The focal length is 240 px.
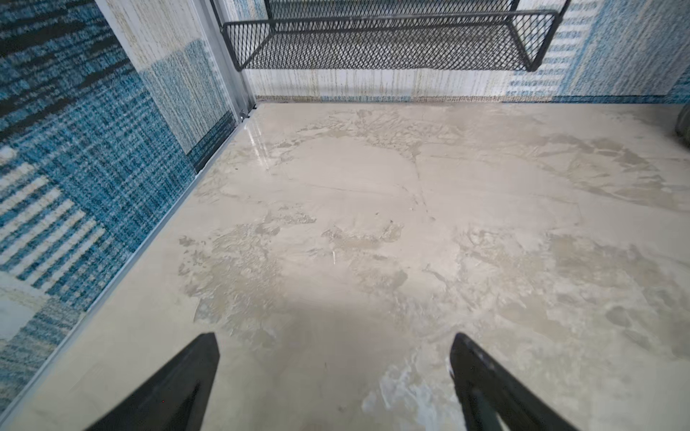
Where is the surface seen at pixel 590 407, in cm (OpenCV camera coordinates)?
(13.9, 10.0, 13.1)

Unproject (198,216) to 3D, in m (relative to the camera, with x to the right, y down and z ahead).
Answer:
(-0.143, 0.007, 0.256)

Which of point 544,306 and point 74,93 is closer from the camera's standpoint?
point 544,306

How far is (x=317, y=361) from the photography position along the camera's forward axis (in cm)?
15.8

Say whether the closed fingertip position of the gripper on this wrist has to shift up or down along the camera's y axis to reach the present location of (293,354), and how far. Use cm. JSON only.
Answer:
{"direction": "down", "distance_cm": 4.1}

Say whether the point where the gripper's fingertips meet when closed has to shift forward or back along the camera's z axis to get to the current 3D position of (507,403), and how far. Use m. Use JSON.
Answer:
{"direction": "back", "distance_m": 0.030}

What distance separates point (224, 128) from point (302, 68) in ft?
0.520

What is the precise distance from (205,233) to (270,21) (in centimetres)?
27.9

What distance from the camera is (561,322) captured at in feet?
0.516

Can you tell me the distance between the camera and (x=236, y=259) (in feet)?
0.706

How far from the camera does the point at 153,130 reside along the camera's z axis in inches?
12.48

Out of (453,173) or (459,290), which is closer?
(459,290)

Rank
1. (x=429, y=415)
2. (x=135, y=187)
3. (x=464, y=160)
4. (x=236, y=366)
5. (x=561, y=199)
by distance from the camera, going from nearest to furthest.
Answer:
(x=429, y=415) → (x=236, y=366) → (x=561, y=199) → (x=464, y=160) → (x=135, y=187)

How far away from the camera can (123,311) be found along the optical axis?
7.72 inches

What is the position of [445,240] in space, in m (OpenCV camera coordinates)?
(0.095, 0.025, 0.205)

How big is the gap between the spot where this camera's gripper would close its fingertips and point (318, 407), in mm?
76

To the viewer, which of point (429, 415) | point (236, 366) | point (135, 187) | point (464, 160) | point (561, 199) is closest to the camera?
point (429, 415)

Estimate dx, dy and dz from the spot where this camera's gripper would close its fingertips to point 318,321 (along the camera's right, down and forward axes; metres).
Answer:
(-0.011, 0.025, 0.079)

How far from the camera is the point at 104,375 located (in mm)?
166

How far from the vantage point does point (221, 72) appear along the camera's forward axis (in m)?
0.378

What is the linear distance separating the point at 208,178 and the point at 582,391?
0.358 meters

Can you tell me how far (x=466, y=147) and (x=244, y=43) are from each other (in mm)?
329

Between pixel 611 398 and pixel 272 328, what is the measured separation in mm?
201

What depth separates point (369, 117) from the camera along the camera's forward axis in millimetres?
345

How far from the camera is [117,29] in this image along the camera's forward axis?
0.873ft

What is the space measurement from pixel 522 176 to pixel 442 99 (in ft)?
0.539
